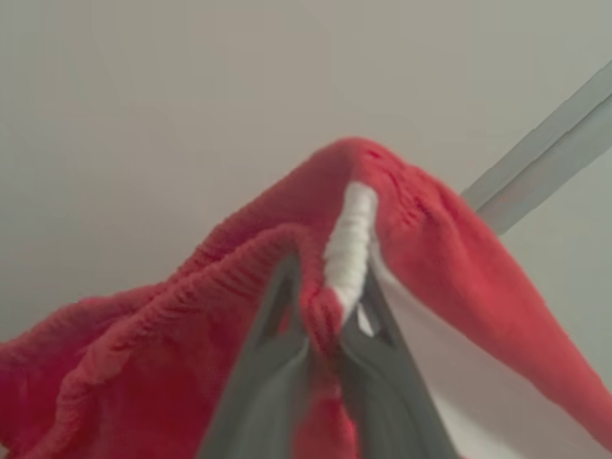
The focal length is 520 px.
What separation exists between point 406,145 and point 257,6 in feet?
0.48

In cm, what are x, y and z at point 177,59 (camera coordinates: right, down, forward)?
(-7.2, -9.6, 29.7)

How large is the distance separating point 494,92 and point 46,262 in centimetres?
33.4

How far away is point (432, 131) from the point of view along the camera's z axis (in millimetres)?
374

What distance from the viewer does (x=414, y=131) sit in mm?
370

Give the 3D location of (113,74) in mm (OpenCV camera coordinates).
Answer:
(-106, -86, 292)

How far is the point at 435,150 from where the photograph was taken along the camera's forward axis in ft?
1.27

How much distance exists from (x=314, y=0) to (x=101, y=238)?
0.675 ft

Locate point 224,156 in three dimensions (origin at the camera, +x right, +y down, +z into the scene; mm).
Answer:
(-52, -47, 342)

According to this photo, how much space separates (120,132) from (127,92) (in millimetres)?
26

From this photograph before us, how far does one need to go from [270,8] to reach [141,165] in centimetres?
12.3

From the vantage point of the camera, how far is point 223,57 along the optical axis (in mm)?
303

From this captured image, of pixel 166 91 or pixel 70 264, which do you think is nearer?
pixel 166 91

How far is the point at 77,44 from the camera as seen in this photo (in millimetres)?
278

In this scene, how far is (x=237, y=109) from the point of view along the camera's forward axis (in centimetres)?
32.4

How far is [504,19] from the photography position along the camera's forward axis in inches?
13.19

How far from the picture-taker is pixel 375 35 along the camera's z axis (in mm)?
318

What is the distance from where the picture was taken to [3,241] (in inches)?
13.24

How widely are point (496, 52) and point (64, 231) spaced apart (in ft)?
1.02
